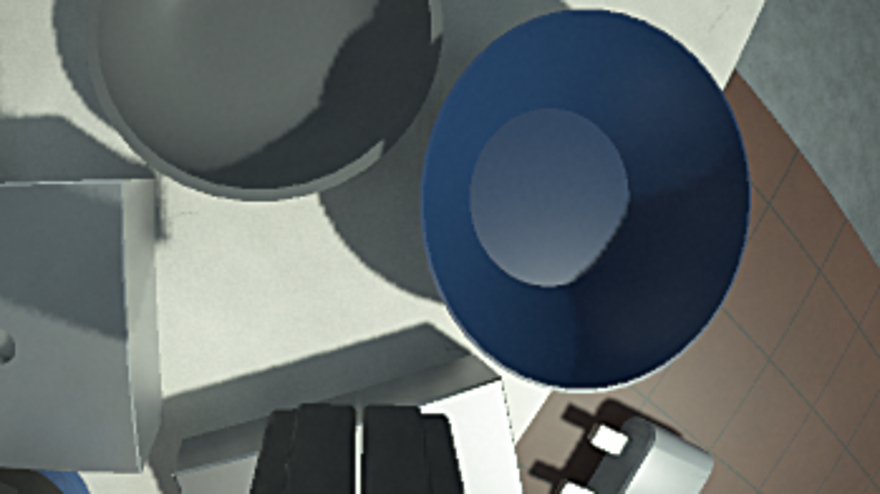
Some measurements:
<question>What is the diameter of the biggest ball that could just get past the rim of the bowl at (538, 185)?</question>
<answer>99 millimeters.</answer>
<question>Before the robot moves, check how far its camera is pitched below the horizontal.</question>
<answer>73 deg.</answer>
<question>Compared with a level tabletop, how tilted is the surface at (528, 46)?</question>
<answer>60 deg.</answer>
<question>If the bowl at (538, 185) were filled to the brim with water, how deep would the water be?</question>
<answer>34 millimeters.</answer>
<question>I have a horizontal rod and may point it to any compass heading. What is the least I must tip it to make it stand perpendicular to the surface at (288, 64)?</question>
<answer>90 deg.</answer>
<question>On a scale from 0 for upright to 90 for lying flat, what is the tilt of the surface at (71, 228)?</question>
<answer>90 deg.</answer>
